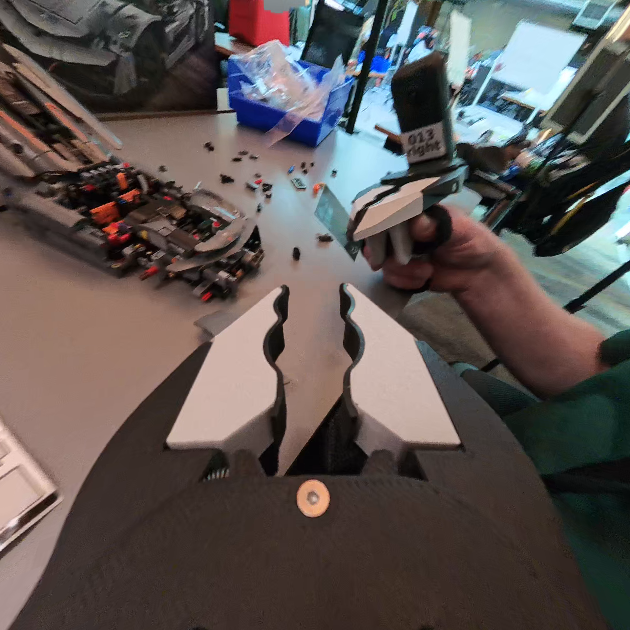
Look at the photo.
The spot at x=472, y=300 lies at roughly 30.6 cm from the camera.
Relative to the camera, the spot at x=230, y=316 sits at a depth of 22.6 cm.
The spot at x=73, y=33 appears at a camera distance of 39.5 cm.
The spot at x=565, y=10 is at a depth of 405.6 cm.
